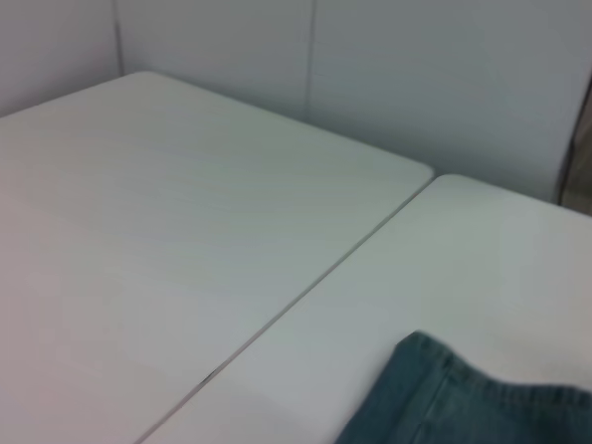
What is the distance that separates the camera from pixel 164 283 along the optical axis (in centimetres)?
61.7

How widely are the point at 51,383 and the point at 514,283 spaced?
0.459m

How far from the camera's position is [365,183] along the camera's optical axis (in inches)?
31.70

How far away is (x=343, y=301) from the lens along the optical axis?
60.7 cm

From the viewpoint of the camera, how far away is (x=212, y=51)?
99.8cm

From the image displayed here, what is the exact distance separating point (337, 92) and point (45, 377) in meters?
0.581

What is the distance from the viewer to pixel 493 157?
825mm

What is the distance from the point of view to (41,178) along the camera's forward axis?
2.559 feet

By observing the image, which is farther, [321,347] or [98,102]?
[98,102]

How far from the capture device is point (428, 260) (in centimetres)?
67.0

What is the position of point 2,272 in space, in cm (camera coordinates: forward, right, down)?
(62.1, -30.0, 5.1)

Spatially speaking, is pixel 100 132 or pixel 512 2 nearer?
pixel 512 2

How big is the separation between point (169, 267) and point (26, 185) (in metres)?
0.258

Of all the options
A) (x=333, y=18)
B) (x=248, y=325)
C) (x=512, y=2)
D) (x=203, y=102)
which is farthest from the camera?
(x=203, y=102)

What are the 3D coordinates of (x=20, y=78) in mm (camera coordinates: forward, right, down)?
(935, -424, -222)

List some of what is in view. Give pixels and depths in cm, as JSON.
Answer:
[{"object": "pale panelled wall", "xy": [373, 48], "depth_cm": 84.1}, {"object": "denim", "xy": [463, 407], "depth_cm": 50.0}]

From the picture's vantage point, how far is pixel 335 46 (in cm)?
87.1

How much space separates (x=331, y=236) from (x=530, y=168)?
300mm
